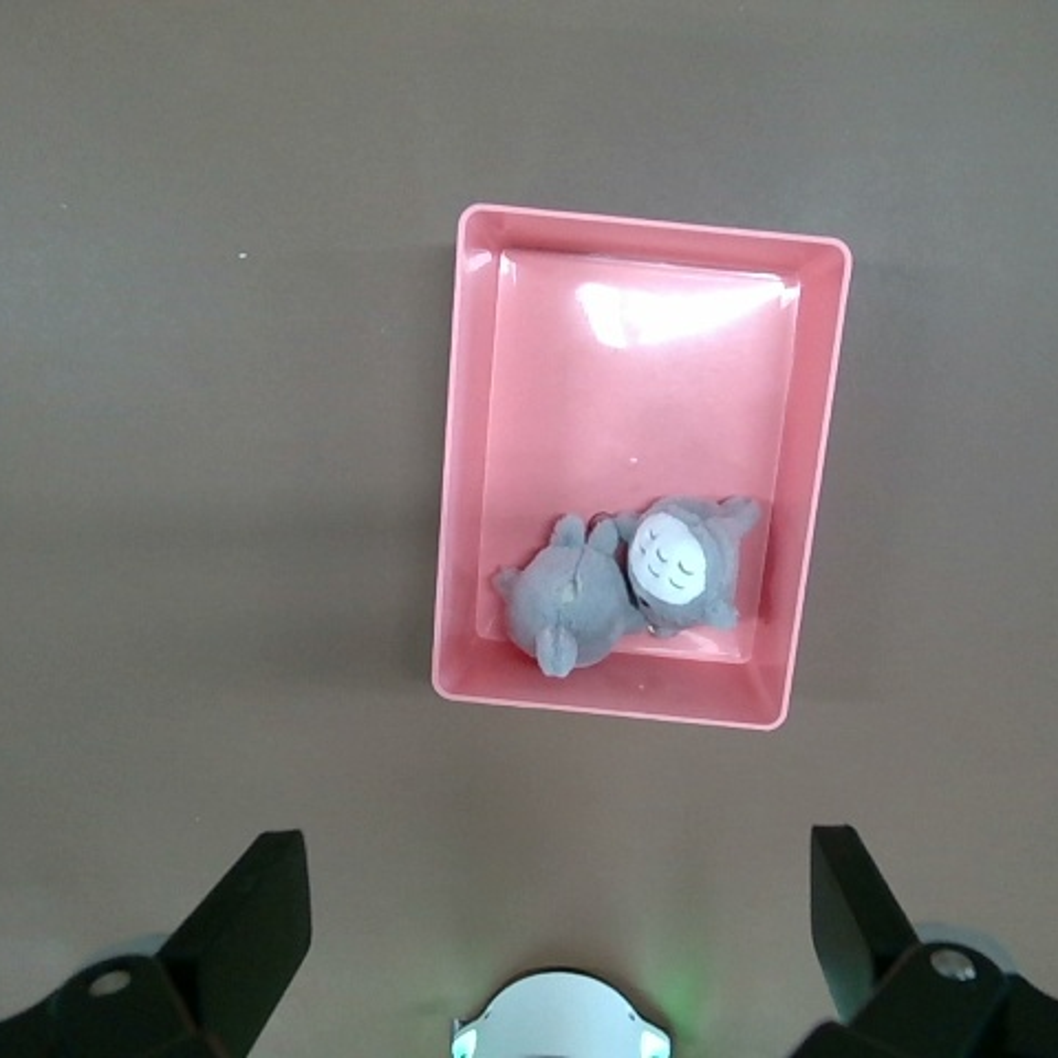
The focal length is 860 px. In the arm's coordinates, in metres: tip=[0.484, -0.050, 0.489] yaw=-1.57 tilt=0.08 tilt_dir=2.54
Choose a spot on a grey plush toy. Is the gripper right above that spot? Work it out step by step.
Grey plush toy: at (569, 605)
Where the gripper would land: (625, 491)
Gap right in the image: about -0.037 m
Gap up in the image: about -0.070 m
Image right, in the arm's axes = (cos(yaw), sin(yaw)) = (cos(-1.57), sin(-1.57)) = (0.001, -1.000)
Image up, in the arm's axes = (-sin(yaw), cos(yaw)) = (1.000, 0.001)
Move = gap right * image right + gap up * image up = -0.037 * (0.001, -1.000) + (-0.070) * (1.000, 0.001) = (-0.070, 0.037) m
New position = tip + move = (0.484, -0.050) + (-0.070, 0.037) = (0.414, -0.013) m
Distance to move = sqrt((-0.070)^2 + 0.037^2) = 0.079 m
Lined up (within 0.02 m)? 0.079 >= 0.02, so no
